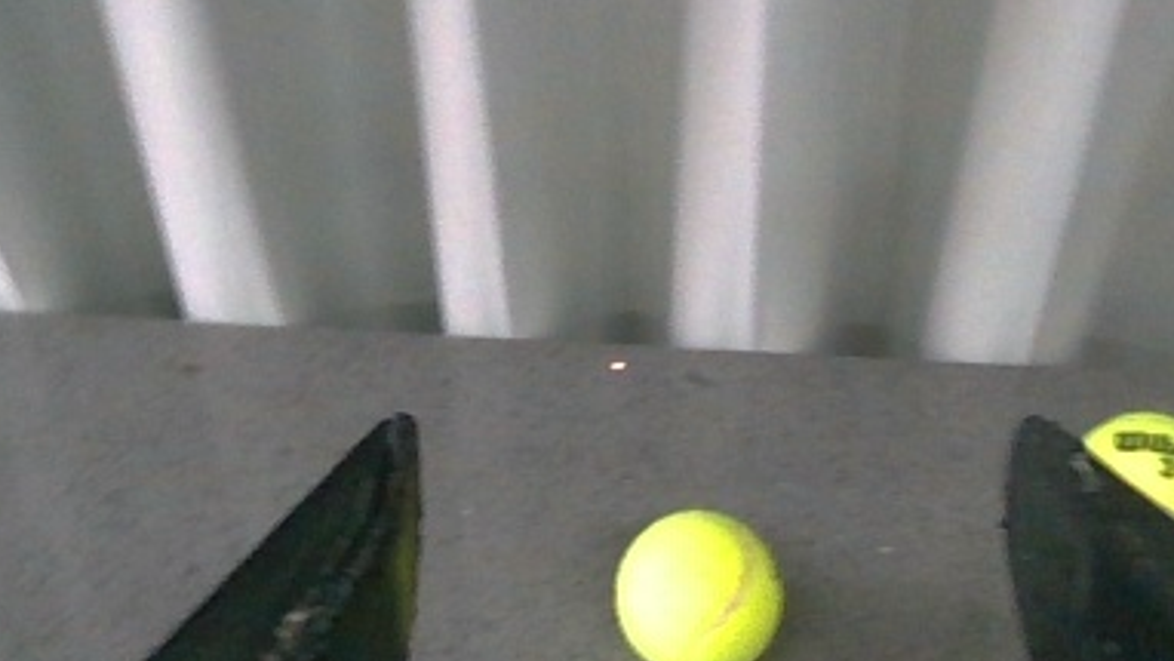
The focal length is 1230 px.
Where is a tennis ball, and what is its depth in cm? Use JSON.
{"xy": [696, 576], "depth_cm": 48.3}
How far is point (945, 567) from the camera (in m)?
0.564
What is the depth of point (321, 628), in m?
0.074
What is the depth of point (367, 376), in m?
0.672
